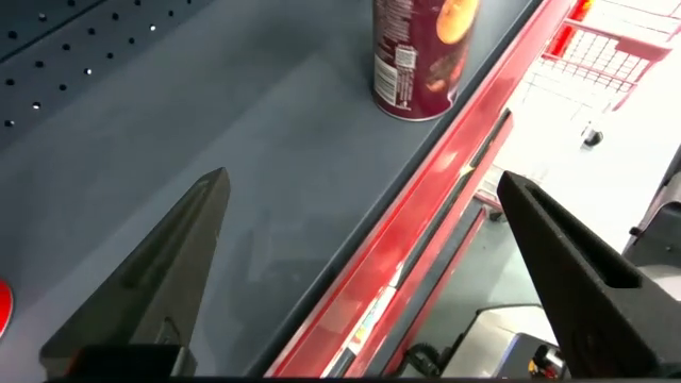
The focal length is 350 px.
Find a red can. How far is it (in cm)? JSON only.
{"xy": [421, 27], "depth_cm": 20.1}
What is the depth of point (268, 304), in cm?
19.6
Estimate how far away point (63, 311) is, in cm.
20.8
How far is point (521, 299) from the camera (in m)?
1.108
